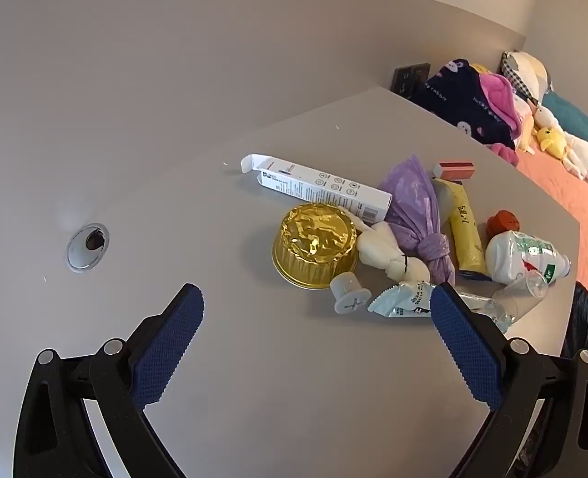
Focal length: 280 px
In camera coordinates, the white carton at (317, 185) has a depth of 11.0 inches.
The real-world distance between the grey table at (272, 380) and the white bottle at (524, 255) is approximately 10.8 inches.
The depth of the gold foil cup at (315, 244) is 9.0 inches.
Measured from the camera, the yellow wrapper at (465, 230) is 10.0 inches away.
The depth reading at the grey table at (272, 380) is 7.7 inches.
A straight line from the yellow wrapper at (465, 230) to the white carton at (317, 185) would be 6.5 inches long.
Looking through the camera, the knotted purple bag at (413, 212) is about 10.3 inches away.
